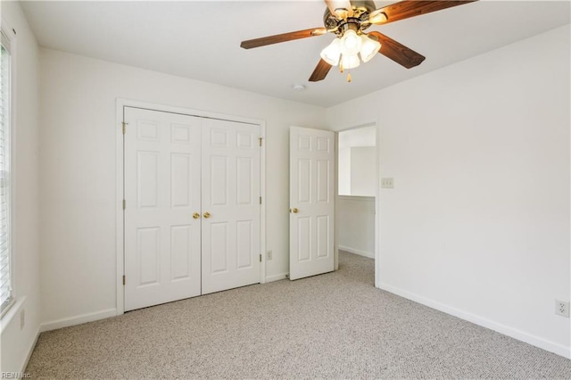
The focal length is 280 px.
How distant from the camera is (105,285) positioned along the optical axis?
104 inches

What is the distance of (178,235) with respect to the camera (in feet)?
9.96

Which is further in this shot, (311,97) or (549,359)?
(311,97)

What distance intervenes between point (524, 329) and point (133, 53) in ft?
13.1

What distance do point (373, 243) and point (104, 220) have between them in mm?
3961

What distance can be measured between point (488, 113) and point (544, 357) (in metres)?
1.92

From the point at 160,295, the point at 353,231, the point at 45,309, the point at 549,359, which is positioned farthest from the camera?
the point at 353,231

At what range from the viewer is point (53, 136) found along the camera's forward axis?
7.97 ft

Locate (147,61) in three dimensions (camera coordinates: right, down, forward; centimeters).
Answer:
(-129, -120, 264)

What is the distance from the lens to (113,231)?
2682mm

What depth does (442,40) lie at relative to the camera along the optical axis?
7.44ft

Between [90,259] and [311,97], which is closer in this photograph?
[90,259]

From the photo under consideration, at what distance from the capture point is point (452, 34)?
2.18 meters

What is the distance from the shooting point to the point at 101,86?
8.63ft

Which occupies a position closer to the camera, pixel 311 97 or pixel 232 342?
pixel 232 342

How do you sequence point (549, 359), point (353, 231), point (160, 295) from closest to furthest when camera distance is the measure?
point (549, 359), point (160, 295), point (353, 231)

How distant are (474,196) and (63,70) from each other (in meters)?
3.81

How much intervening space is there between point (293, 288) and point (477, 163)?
91.9 inches

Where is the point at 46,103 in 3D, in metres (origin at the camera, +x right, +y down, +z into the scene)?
(-2.03, -0.73, 2.41)

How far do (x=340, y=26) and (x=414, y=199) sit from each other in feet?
6.72

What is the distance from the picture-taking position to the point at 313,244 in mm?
3883

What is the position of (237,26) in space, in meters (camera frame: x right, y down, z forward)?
(-0.35, -1.20, 2.08)

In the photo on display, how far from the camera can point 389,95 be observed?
329cm
